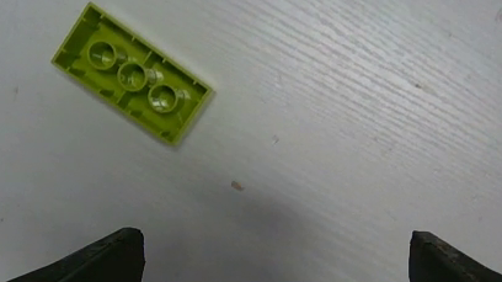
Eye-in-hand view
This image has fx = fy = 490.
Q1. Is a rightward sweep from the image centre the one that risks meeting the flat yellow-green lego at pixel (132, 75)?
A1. no

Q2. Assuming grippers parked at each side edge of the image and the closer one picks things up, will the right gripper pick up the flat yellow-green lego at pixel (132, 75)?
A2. no

